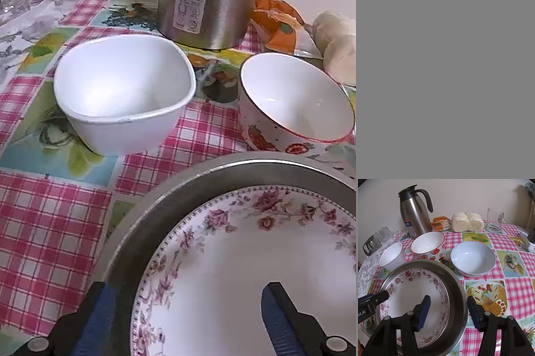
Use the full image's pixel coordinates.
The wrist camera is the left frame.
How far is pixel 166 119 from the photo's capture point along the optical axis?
0.688 ft

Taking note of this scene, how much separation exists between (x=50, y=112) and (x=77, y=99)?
4.5 centimetres

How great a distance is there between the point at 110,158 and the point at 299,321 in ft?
0.672

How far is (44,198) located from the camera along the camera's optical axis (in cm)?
22.1

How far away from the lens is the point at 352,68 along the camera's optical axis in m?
0.323

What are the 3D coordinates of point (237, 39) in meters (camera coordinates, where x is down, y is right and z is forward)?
(-0.188, 0.078, 0.355)

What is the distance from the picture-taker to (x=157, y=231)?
15.8 centimetres

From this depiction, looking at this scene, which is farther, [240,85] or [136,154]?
[136,154]

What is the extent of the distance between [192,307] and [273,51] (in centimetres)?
35.5

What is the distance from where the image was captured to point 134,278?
143mm

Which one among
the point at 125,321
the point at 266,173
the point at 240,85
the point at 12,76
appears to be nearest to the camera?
the point at 125,321

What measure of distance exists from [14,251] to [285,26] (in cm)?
40.2

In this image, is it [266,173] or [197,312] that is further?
[266,173]

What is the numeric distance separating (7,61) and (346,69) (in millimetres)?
445

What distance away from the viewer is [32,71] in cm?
29.9

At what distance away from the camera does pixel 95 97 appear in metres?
0.268

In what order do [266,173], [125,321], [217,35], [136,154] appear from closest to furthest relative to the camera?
[125,321] < [266,173] < [136,154] < [217,35]

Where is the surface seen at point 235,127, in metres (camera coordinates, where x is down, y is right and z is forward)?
(-0.051, 0.056, 0.283)

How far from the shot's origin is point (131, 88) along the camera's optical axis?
0.280 m

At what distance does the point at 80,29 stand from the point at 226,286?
0.372m

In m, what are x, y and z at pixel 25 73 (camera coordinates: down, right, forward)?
(-0.129, -0.179, 0.297)

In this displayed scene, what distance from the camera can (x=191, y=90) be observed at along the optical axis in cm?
21.1

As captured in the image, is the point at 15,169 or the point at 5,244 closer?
the point at 5,244
